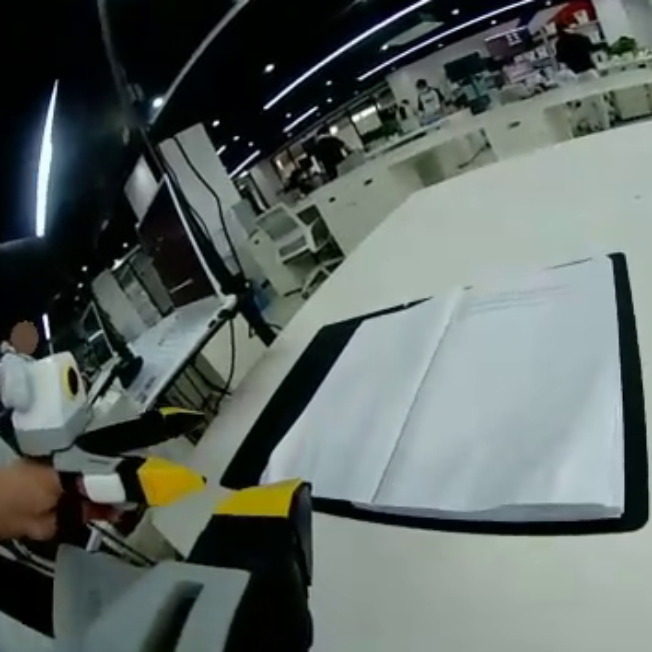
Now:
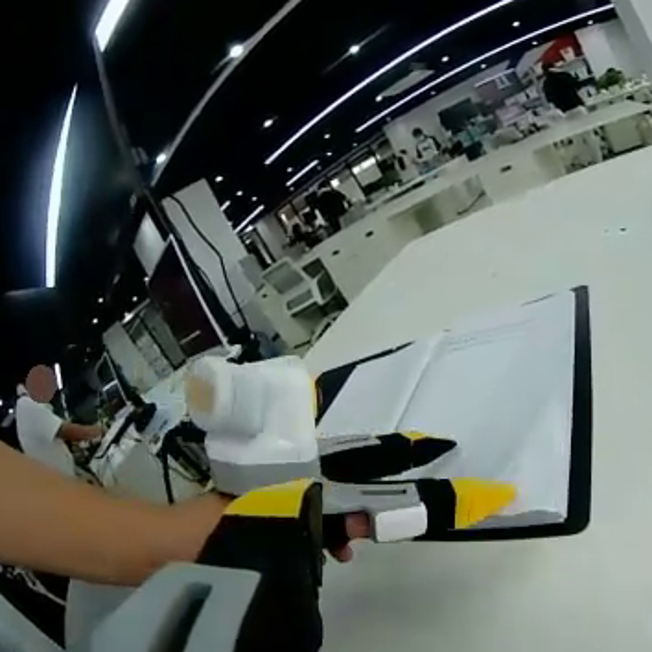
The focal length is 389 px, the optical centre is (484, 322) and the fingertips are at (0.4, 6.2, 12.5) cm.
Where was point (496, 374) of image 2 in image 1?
[529, 342]
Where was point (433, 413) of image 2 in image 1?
[458, 381]
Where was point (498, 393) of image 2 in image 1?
[534, 363]
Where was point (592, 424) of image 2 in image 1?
[643, 406]
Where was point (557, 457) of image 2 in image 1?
[609, 444]
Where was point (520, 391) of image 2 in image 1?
[559, 363]
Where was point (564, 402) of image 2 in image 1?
[612, 379]
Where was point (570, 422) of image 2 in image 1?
[620, 403]
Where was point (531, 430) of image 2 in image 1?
[576, 409]
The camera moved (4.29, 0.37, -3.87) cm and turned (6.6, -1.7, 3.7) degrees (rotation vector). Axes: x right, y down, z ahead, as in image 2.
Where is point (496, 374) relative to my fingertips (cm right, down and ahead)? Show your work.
In image 1: (529, 342)
Lens distortion: small
Without the rotation = (529, 342) rotated by (-6.6, 1.7, -3.7) degrees = (544, 384)
Shift in x = 544 - 496 = 48 px
Pixels from centre = 544 - 484 = 60 px
Depth = (focal length · move right - pixels from centre · move ahead) / shift = (389 · 4.29 - 60 · (-3.87)) / 48 = (1668.81 - (-232.2)) / 48 = 1901.01 / 48 = 39.6 cm
Right of the camera = (x - centre x) · depth / focal length = (496 - 484) · 39.6 / 389 = 1.2 cm
Down from the camera = (y - centre y) · depth / focal length = (374 - 322) · 39.6 / 389 = 5.3 cm
Offset = (right, down, depth) - fingertips = (1.2, 5.3, 39.6) - (0.4, 6.2, 12.5) = (0.8, -0.9, 27.1) cm
Between the fingers? no
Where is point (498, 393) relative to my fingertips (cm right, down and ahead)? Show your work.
In image 1: (534, 363)
Lens distortion: small
Without the rotation = (534, 363) rotated by (-6.6, 1.7, -3.7) degrees = (551, 406)
Shift in x = 551 - 498 = 53 px
Pixels from centre = 551 - 484 = 67 px
Depth = (focal length · move right - pixels from centre · move ahead) / shift = (389 · 4.29 - 67 · (-3.87)) / 53 = (1668.81 - (-259.29)) / 53 = 1928.1 / 53 = 36.4 cm
Right of the camera = (x - centre x) · depth / focal length = (498 - 484) · 36.4 / 389 = 1.3 cm
Down from the camera = (y - centre y) · depth / focal length = (393 - 322) · 36.4 / 389 = 6.6 cm
Offset = (right, down, depth) - fingertips = (1.3, 6.6, 36.4) - (0.4, 6.2, 12.5) = (0.9, 0.4, 23.9) cm
Between the fingers? no
